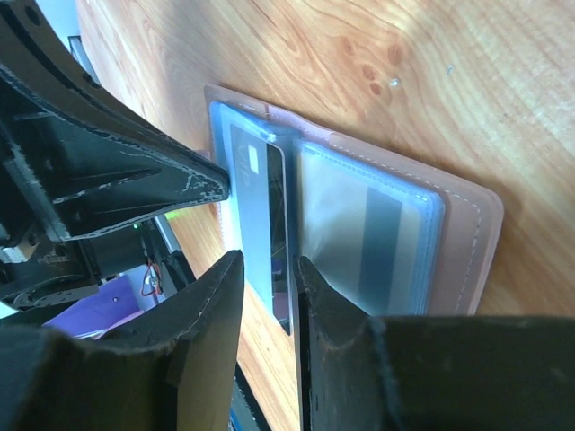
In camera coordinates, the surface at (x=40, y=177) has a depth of 16.3 centimetres.
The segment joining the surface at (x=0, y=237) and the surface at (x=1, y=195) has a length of 1.8 centimetres.
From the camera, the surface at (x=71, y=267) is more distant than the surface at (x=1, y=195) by 20.9 centimetres.
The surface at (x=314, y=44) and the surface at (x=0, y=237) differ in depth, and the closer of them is the surface at (x=314, y=44).
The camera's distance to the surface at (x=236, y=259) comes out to 13.8 centimetres.
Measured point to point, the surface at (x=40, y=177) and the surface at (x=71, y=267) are 24.0 centimetres apart.
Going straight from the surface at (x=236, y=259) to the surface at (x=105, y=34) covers 33.1 centimetres.
